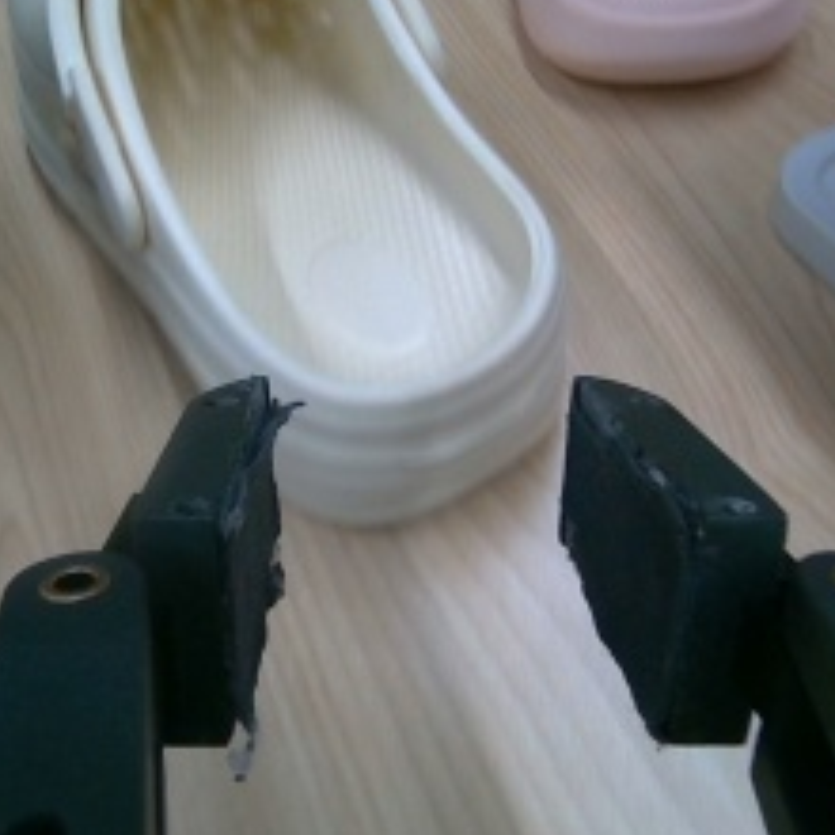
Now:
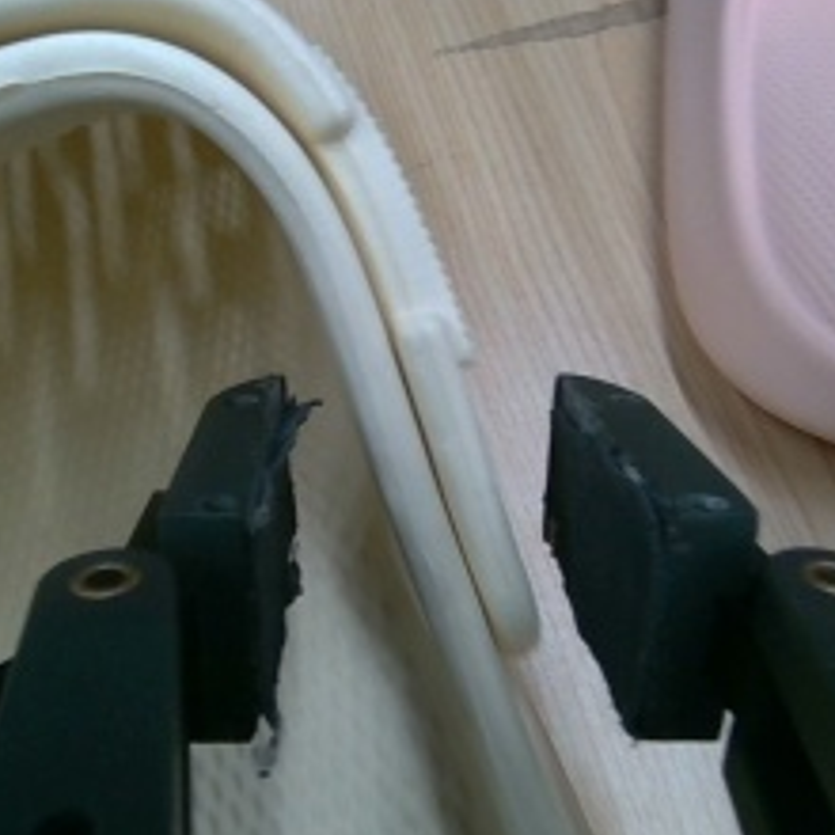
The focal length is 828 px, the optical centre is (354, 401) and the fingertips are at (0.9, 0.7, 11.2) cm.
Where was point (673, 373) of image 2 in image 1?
[531, 76]
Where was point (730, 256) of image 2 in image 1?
out of view
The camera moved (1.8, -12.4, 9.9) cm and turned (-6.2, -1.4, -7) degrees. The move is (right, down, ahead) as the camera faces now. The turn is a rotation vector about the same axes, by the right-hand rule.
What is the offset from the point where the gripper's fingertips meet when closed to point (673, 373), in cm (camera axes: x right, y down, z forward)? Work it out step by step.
In image 1: (531, 76)
Lens distortion: small
Corrected for the turn = (531, 76) rotated by (6.2, 1.4, 7) degrees = (608, -7)
Disparity in y = -7 − 373 = -380 px
Pixels from centre = -7 − 401 = -408 px
Depth = (focal length × move down − pixels from centre × move ahead) ÷ disparity = (828 × (-12.4) − (-408) × 9.9) ÷ (-380) = (-10267.2 − (-4039.2)) ÷ (-380) = -6228 ÷ (-380) = 16.4 cm
Right of the camera = (x − centre x) × depth ÷ focal length = (673 − 354) × 16.4 ÷ 828 = 6.3 cm
Down from the camera = (y − centre y) × depth ÷ focal length = (373 − 401) × 16.4 ÷ 828 = -0.6 cm
Offset = (right, down, depth) − fingertips = (6.3, -0.6, 16.4) − (0.9, 0.7, 11.2) = (5.4, -1.3, 5.2) cm
Would the fingertips close on that exact spot? no
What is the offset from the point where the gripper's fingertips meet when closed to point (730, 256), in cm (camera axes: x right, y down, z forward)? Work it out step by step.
In image 1: out of view, so can't triangulate
Estimated depth ≈ 14.7 cm
Right of the camera = (x − centre x) × depth ÷ focal length = (730 − 354) × 14.7 ÷ 828 = 6.7 cm
Down from the camera = (y − centre y) × depth ÷ focal length = (256 − 401) × 14.7 ÷ 828 = -2.6 cm
Offset = (right, down, depth) − fingertips = (6.7, -2.6, 14.7) − (0.9, 0.7, 11.2) = (5.8, -3.3, 3.5) cm
Would the fingertips close on that exact spot? no
